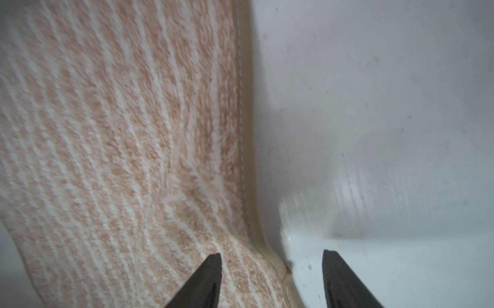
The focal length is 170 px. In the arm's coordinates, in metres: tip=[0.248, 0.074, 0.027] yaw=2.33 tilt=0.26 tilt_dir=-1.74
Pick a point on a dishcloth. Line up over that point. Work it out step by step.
Dishcloth: at (120, 138)
Spot straight below the gripper: (267, 235)
Error right in the image ≈ -0.093 m
Error up in the image ≈ 0.058 m
Image right, in the arm's axes = (cos(yaw), sin(yaw)) = (cos(2.33), sin(2.33)) = (-0.688, 0.725)
Image up, in the arm's axes = (-sin(yaw), cos(yaw)) = (-0.725, -0.688)
Move = error right × image right + error up × image up = -0.093 × (-0.688, 0.725) + 0.058 × (-0.725, -0.688) = (0.022, -0.107) m
Goal = tip + move = (0.248, 0.074) + (0.022, -0.107) = (0.270, -0.033) m
Length of the move = √(0.022² + (-0.107)²) = 0.109 m
Lined up to begin with (within 0.02 m)? 0.109 ≥ 0.02, so no
